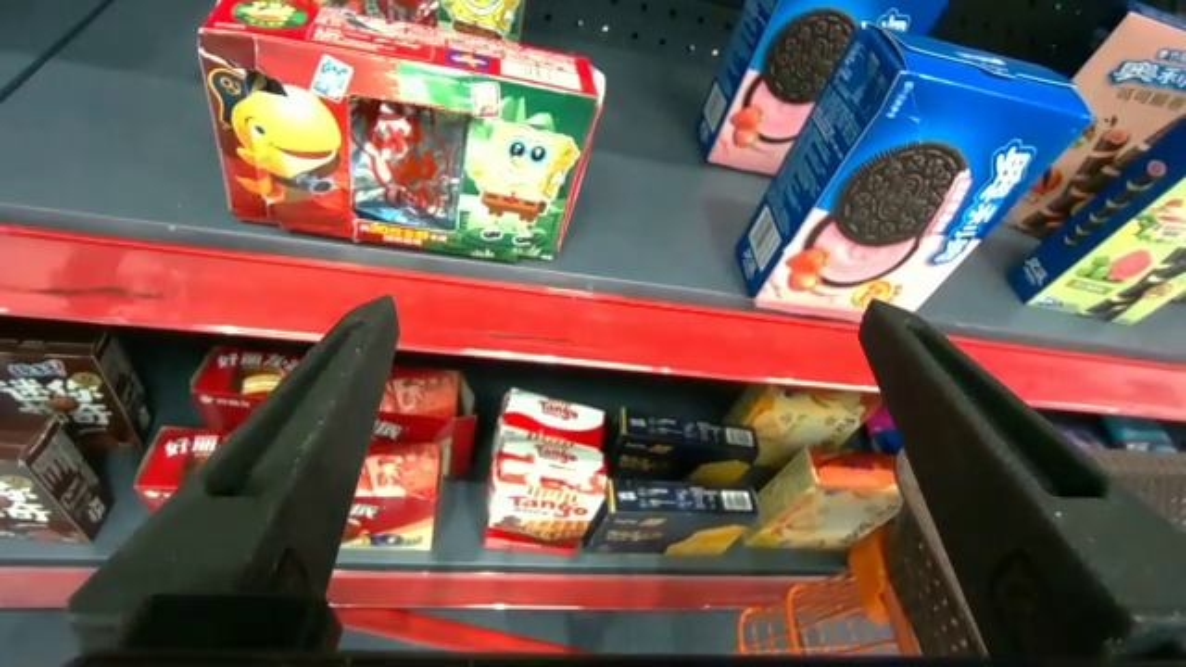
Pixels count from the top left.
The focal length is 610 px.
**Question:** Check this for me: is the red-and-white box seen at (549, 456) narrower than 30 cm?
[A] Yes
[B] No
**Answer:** A

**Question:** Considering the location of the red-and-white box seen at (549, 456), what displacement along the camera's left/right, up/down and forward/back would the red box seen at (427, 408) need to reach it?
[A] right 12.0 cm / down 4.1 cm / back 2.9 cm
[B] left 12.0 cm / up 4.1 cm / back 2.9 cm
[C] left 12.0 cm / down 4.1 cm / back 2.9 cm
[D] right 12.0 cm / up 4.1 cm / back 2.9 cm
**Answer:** A

